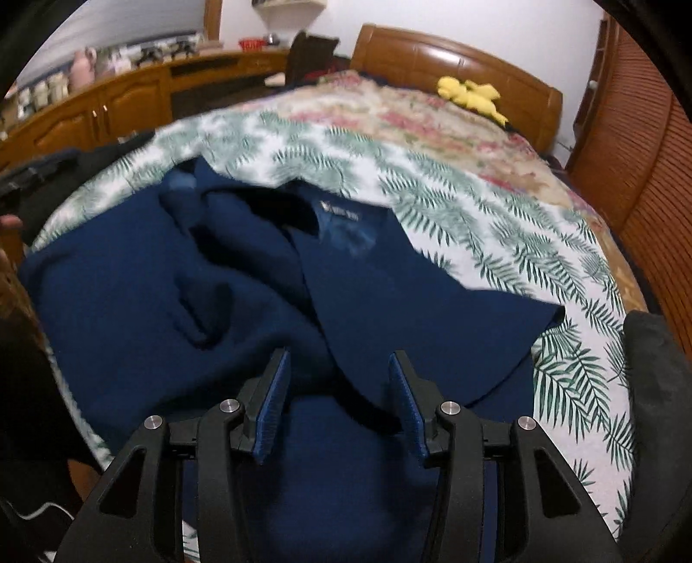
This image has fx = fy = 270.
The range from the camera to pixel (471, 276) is 287 mm.
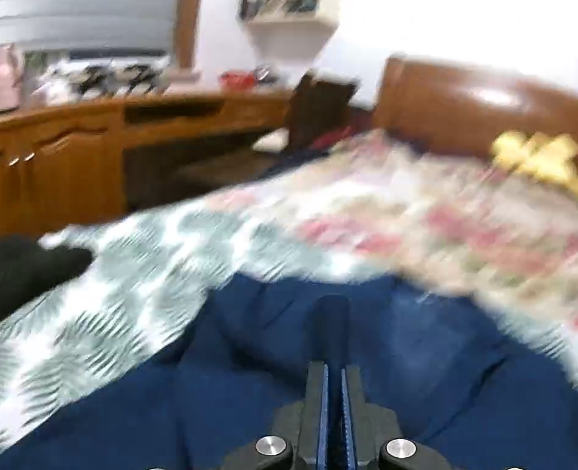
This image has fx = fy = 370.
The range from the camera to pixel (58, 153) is 986 mm.
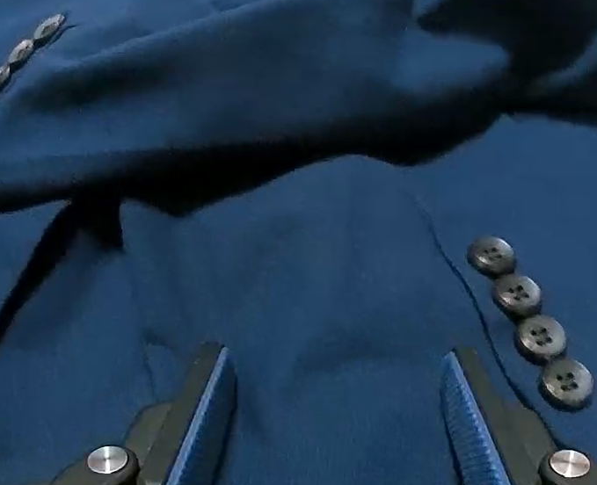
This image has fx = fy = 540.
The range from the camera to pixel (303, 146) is 160 mm.
